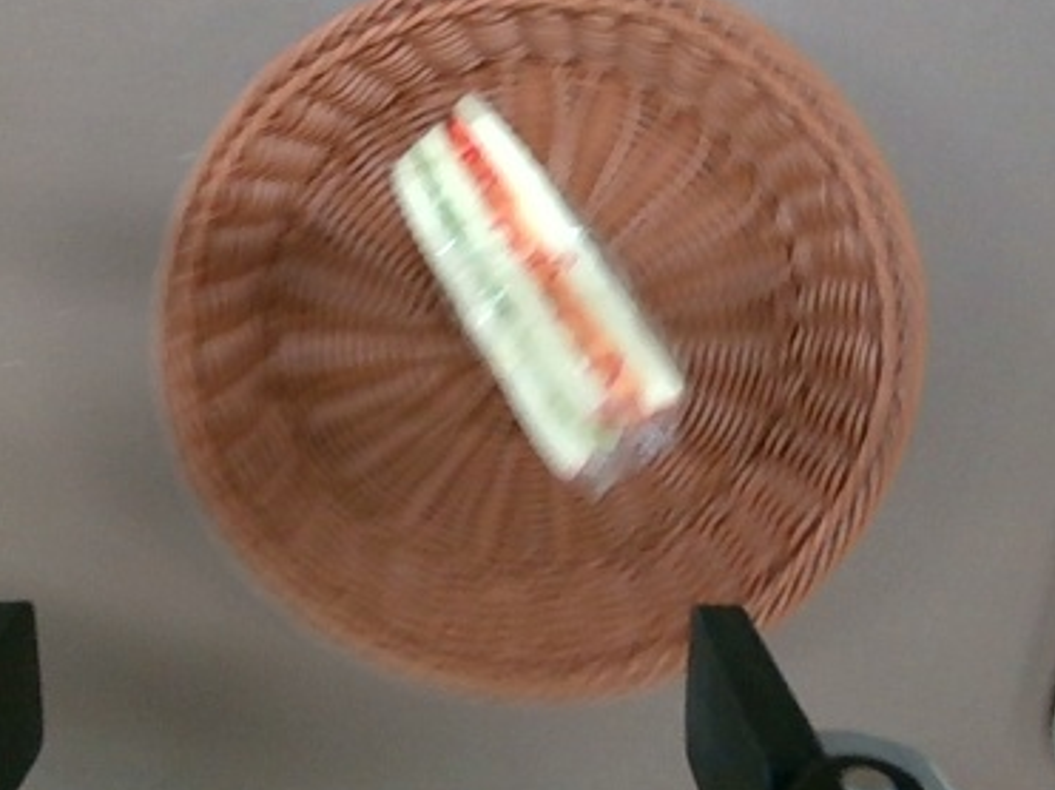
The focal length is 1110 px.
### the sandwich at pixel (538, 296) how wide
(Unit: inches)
2.1 inches.

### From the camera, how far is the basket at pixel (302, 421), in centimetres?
47.5 centimetres.

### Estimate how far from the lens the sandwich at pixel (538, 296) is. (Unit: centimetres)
37.0 centimetres.

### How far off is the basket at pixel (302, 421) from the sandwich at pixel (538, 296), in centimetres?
15.1 centimetres.

